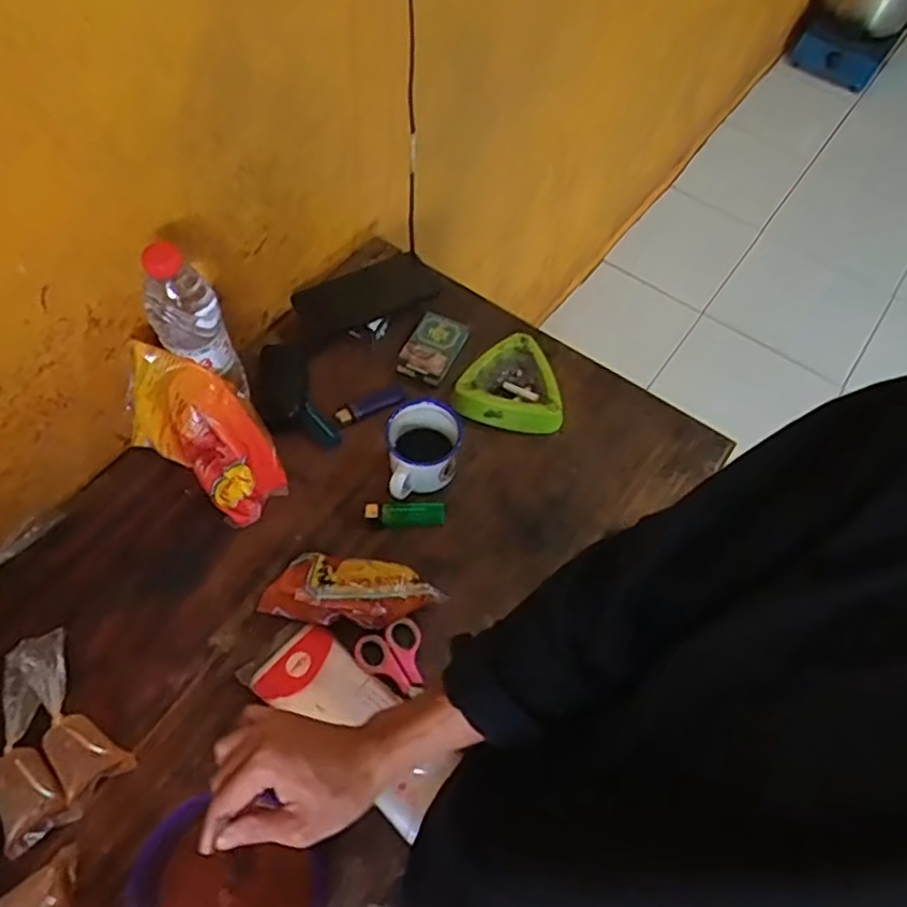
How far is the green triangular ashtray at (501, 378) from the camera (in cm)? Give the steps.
Edge pixels: (452, 395), (561, 395)
Real span ≈ 12.0 cm
Apparent span = 561 - 452 = 109 px
Focal length ≈ 710 px
Depth = focal length × real span / apparent span = 710 × 12.0 / 109 = 78.2 cm
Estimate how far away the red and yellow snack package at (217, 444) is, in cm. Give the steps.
Edge pixels: (132, 371), (286, 494)
Real span ≈ 19.3 cm
Apparent span = √((286 - 132)² + (494 - 371)²) = 197 px
Depth = focal length × real span / apparent span = 710 × 19.3 / 197 = 69.6 cm
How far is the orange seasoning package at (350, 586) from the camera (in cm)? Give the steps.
Edge pixels: (274, 581), (439, 601)
Real span ≈ 15.4 cm
Apparent span = √((439 - 274)² + (601 - 581)²) = 166 px
Depth = focal length × real span / apparent span = 710 × 15.4 / 166 = 65.9 cm
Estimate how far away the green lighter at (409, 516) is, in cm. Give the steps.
Edge pixels: (363, 516), (446, 513)
Real span ≈ 8.4 cm
Apparent span = √((446 - 363)² + (516 - 513)²) = 83 px
Depth = focal length × real span / apparent span = 710 × 8.4 / 83 = 71.9 cm
